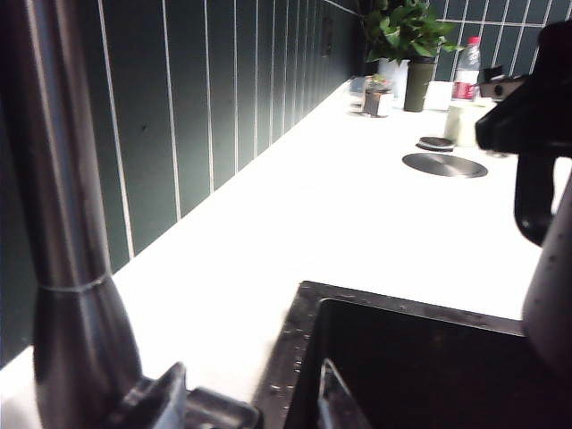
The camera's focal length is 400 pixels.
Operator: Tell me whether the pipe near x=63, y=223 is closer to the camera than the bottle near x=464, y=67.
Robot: Yes.
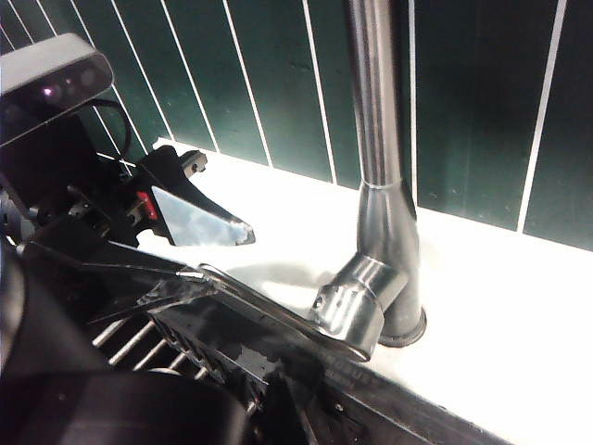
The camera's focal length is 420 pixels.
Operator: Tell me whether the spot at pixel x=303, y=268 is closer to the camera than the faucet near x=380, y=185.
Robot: No.
